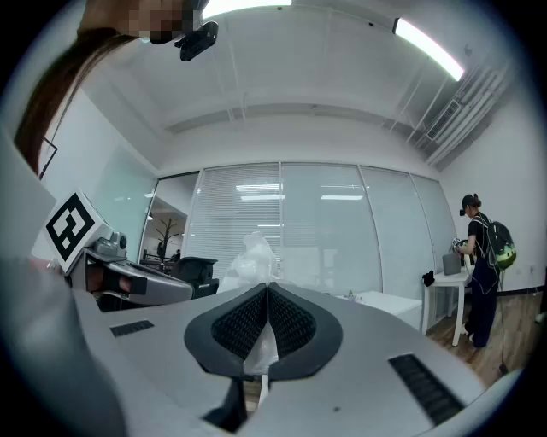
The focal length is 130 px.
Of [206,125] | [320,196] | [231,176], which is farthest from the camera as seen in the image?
[206,125]

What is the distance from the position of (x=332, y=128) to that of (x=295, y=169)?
1.106 meters

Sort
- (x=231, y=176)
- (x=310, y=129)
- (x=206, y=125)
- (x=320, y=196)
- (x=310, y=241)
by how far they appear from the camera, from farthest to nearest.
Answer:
(x=206, y=125) > (x=310, y=129) > (x=231, y=176) > (x=320, y=196) > (x=310, y=241)

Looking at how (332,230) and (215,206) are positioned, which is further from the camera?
(215,206)

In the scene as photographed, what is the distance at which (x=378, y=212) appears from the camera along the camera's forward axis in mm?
1247

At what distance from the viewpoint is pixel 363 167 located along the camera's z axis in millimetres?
1466

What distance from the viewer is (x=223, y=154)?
1655mm

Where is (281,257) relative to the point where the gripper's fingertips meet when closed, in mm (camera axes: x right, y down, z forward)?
(83, 313, 1083)

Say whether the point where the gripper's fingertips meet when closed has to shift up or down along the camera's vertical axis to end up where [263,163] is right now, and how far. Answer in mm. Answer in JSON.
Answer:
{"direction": "up", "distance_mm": 758}

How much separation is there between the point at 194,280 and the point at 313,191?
4.448ft

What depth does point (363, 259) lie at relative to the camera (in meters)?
1.113

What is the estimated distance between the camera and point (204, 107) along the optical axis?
1.512 meters

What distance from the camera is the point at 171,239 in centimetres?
181.4

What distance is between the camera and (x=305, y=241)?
1.226m

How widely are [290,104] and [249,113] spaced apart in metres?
0.723

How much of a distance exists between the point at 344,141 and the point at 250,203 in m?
1.664

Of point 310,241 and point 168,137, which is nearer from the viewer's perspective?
point 310,241

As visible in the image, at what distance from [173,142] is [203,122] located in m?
0.714

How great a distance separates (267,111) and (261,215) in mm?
1885

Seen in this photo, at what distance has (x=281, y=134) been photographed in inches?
67.52

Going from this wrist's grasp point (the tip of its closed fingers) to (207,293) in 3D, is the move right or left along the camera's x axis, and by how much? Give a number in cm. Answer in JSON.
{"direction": "left", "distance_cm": 40.3}

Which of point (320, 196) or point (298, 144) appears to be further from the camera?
point (298, 144)

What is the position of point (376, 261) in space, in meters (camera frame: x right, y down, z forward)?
(1.058, 0.442, 1.086)

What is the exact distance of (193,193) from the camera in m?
1.479

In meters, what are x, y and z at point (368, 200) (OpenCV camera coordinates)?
(1.114, -0.218, 1.305)

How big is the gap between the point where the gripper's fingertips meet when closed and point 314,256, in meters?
1.179

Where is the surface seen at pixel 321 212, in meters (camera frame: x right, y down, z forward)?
(0.507, -0.061, 1.309)
